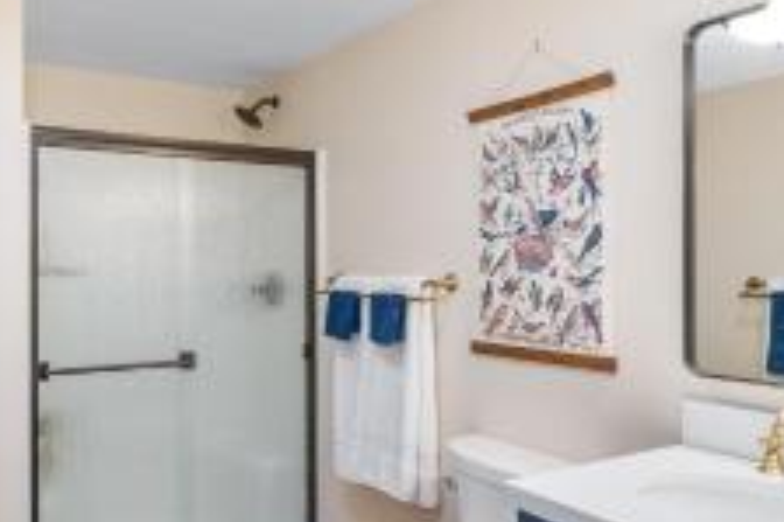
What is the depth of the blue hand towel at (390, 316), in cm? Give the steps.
Edge pixels: (387, 292), (387, 346)
Real span: about 18.9 cm
Apparent span = 346 - 292 = 54 px
Focal length: about 730 px
Depth = focal length * real span / apparent span = 730 * 18.9 / 54 = 255.5 cm
